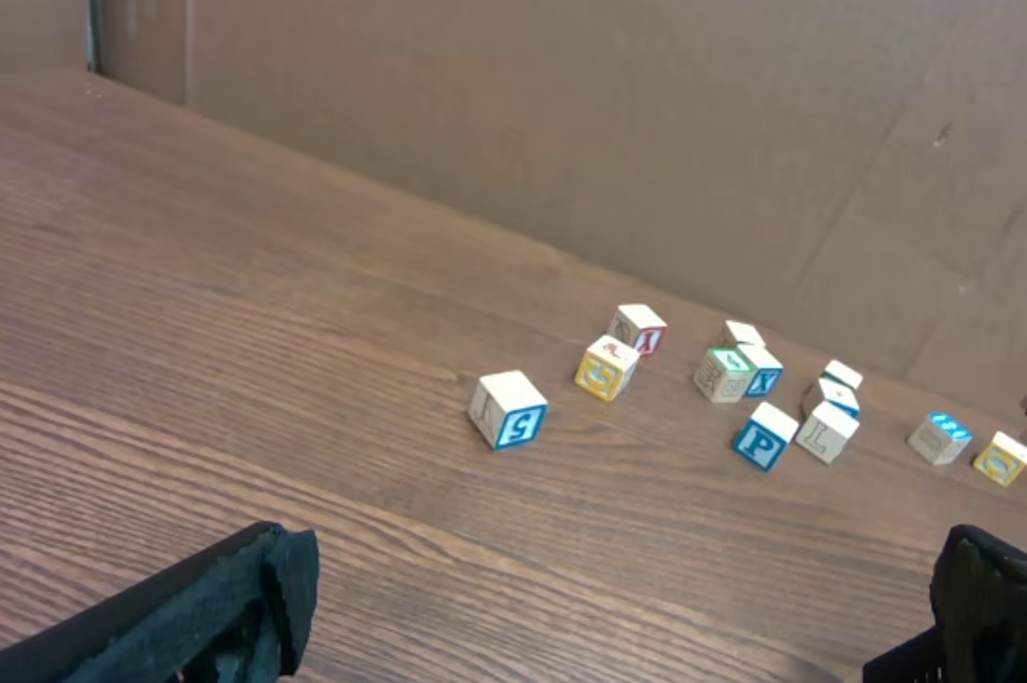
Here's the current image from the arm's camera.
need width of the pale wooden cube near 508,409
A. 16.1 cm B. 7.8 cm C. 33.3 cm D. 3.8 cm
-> D.
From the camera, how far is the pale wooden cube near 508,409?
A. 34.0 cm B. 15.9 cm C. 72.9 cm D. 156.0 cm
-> A.
